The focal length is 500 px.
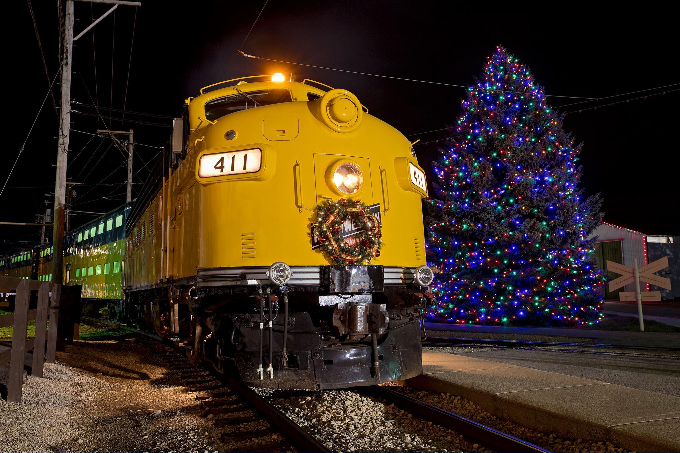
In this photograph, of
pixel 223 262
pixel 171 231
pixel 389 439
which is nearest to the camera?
pixel 389 439

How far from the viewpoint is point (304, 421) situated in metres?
5.13

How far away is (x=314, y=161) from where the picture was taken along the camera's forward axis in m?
5.82

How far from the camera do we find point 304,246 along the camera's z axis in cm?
553

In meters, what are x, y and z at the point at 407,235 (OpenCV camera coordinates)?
(0.86, 0.11, 6.38)

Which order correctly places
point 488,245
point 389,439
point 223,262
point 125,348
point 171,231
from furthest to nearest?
point 488,245
point 125,348
point 171,231
point 223,262
point 389,439

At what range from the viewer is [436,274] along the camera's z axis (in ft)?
53.0

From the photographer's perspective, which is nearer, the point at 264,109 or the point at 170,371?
the point at 264,109

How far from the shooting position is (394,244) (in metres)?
6.08

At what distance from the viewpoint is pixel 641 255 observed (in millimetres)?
27391

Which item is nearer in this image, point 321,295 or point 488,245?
point 321,295

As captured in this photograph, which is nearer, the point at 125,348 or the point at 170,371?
the point at 170,371

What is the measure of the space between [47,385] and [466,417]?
17.0 feet

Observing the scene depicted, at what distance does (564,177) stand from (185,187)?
492 inches

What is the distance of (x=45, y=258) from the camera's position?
2812 centimetres

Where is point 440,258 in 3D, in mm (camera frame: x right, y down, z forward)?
(3240, 1039, 16109)

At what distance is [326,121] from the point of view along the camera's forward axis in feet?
19.6

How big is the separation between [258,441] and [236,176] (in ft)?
9.00

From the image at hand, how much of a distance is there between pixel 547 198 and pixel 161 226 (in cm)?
1163

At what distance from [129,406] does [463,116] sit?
13683mm

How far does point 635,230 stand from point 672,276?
11.6 ft

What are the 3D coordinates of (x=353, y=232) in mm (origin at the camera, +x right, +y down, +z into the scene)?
(148, 67, 5621)

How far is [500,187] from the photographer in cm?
1555
